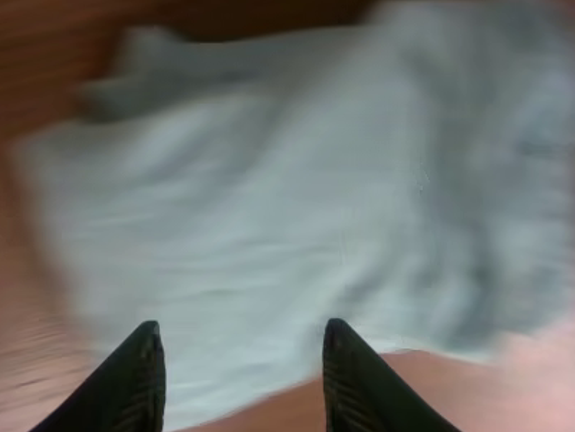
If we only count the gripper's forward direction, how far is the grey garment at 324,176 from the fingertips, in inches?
5.0 in
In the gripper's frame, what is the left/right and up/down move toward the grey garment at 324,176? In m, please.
right by 0.036 m, down by 0.023 m
